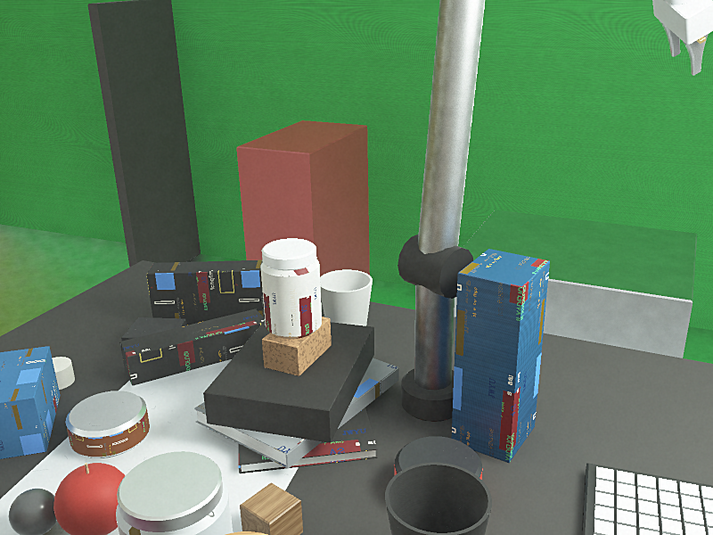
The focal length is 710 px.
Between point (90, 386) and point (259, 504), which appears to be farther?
point (90, 386)

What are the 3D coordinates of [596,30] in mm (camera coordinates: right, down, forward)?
(864, -852, 2561)

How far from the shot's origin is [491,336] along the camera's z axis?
698 millimetres

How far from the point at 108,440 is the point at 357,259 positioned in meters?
2.016

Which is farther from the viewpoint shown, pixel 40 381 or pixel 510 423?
pixel 40 381

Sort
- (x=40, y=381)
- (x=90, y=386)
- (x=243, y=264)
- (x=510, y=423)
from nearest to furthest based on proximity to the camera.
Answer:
1. (x=510, y=423)
2. (x=40, y=381)
3. (x=90, y=386)
4. (x=243, y=264)

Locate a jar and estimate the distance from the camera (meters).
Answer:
[290, 288], 0.743 meters

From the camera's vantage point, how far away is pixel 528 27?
264.5 cm

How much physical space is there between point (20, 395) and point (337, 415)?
0.334m

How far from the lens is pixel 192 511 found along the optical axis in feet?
1.738

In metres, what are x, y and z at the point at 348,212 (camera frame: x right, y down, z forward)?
(-0.028, -0.200, 2.598)

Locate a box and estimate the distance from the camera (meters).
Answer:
(289,394), 0.740 meters

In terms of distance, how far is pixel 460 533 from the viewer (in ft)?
1.731

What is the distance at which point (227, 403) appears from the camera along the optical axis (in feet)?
2.440

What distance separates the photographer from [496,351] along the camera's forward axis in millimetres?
701

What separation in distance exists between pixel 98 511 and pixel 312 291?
292 millimetres

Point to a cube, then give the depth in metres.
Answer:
[272, 513], 0.625 metres

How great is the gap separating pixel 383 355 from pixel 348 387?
179 millimetres

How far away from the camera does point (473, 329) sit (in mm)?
707

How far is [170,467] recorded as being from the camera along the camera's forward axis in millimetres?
574
